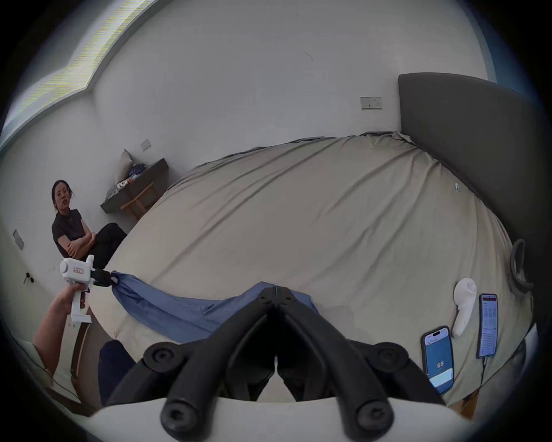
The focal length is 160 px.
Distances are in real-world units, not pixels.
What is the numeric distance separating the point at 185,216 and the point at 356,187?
2.552ft

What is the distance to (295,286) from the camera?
0.353 m

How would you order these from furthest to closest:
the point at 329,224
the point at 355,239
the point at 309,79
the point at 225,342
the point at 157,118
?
the point at 157,118, the point at 309,79, the point at 329,224, the point at 355,239, the point at 225,342

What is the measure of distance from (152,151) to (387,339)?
7.136ft

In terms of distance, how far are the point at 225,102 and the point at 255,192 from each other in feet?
2.997

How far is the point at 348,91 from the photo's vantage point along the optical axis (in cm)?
85.7

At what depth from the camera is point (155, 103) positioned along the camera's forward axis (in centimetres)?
98.4

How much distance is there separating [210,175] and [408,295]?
48.58 inches

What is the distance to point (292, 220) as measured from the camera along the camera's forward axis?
1.700ft

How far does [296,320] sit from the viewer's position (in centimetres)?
7.1

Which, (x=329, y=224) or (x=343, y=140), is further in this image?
(x=343, y=140)

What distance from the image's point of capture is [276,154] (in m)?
1.045

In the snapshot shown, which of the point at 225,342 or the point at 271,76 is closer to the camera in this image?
the point at 225,342

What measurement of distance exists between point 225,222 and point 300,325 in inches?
22.61

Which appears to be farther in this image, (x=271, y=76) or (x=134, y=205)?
(x=134, y=205)

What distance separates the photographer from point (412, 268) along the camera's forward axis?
288 millimetres

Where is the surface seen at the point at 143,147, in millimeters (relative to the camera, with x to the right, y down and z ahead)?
(-1482, -828, 1312)

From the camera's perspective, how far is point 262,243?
478 mm

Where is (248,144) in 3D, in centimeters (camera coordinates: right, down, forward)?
(-22.6, -63.9, 125.9)

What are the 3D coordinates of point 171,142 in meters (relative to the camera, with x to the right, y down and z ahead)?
(-1.027, -0.775, 1.281)

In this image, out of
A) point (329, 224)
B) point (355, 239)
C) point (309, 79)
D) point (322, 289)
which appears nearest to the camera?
point (322, 289)

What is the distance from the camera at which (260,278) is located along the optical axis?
0.391 meters

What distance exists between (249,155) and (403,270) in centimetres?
118.4
